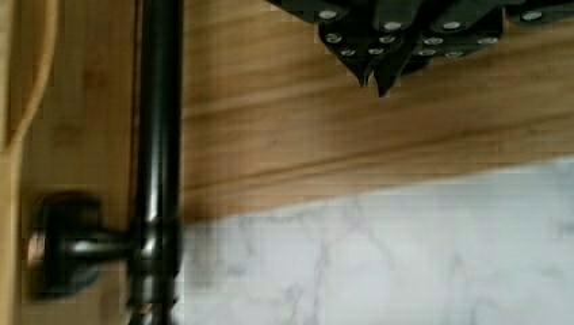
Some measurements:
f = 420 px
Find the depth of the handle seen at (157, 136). The camera is 214 millimetres from the handle seen at (157, 136).
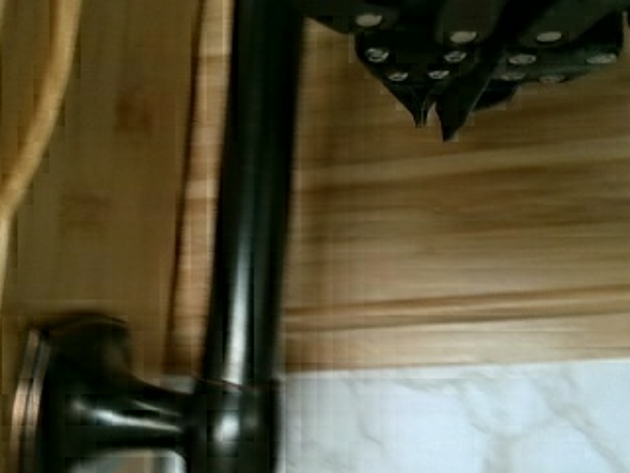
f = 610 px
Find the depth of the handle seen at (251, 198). The camera is 168 millimetres from the handle seen at (251, 198).
